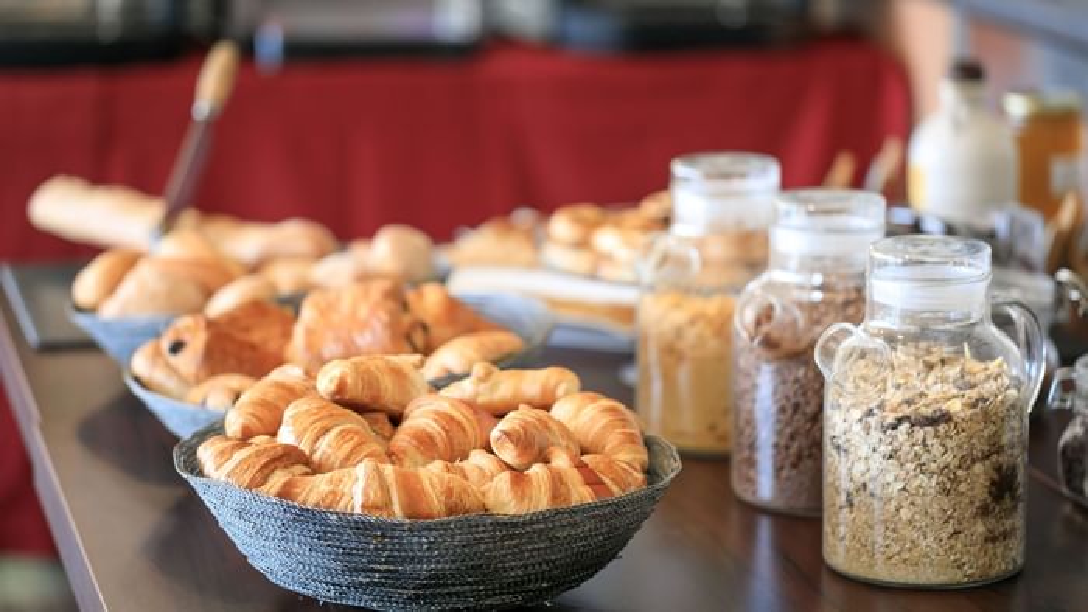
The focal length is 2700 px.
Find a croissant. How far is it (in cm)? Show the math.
Pixel: (384, 491)
Edge pixels: (278, 486), (482, 500)
Apparent span = √((482 − 278)² + (500 − 486)²) = 204 px
Real span ≈ 13.3 cm
Distance = focal length × real span / apparent span = 2700 × 13.3 / 204 = 176.0 cm
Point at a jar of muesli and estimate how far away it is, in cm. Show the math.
Pixel: (927, 420)
Edge pixels: (920, 584), (936, 236)
Apparent span = √((936 − 920)² + (584 − 236)²) = 348 px
Real span ≈ 24.0 cm
Distance = focal length × real span / apparent span = 2700 × 24.0 / 348 = 186.2 cm
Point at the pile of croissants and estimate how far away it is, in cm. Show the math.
Pixel: (428, 440)
Edge pixels: (207, 440), (645, 449)
Apparent span = √((645 − 207)² + (449 − 440)²) = 438 px
Real span ≈ 30.0 cm
Distance = focal length × real span / apparent span = 2700 × 30.0 / 438 = 184.9 cm
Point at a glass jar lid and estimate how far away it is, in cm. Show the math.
Pixel: (928, 272)
Edge pixels: (869, 272), (989, 274)
Apparent span = √((989 − 869)² + (274 − 272)²) = 120 px
Real span ≈ 8.2 cm
Distance = focal length × real span / apparent span = 2700 × 8.2 / 120 = 184.5 cm
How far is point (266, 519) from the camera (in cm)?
177.5
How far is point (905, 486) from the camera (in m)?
1.85
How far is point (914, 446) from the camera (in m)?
1.84
